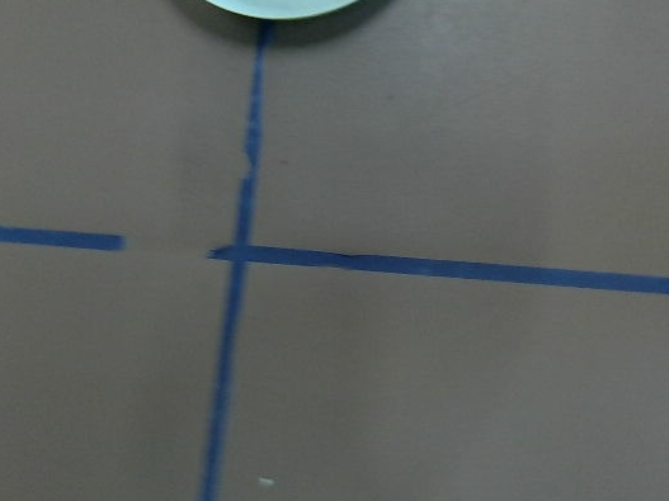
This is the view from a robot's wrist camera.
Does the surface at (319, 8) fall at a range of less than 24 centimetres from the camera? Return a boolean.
False
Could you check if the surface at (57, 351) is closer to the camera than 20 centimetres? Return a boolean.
False
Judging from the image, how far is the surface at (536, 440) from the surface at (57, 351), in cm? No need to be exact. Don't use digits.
Twenty-nine centimetres
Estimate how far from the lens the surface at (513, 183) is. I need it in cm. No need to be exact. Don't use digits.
Thirty-five centimetres
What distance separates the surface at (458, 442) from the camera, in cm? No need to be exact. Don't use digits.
Thirty-four centimetres
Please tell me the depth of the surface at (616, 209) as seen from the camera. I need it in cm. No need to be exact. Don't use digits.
Thirty-four centimetres
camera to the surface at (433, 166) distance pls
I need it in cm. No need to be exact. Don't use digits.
Thirty-five centimetres
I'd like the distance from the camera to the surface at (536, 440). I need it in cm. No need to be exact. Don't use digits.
Thirty-four centimetres
